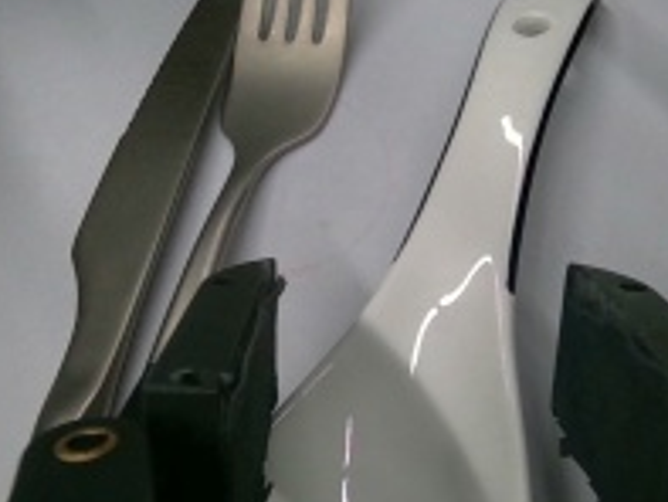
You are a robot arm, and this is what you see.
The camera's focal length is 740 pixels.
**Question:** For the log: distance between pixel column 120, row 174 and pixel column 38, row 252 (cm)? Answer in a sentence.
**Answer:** The actual distance between pixel column 120, row 174 and pixel column 38, row 252 is close to 2 cm.

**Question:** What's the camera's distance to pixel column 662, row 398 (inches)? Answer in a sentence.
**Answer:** In camera coordinates, pixel column 662, row 398 has a depth of 3 in.

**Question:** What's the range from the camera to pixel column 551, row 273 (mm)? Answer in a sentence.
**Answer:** The range from the camera to pixel column 551, row 273 is 117 mm.

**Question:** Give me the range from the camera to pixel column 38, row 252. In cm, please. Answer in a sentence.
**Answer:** The distance between the lens and pixel column 38, row 252 is 14 cm.

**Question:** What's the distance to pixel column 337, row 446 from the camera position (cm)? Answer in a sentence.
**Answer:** Pixel column 337, row 446 appears at a camera distance of 9 cm.

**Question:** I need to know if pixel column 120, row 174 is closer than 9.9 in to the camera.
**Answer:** yes

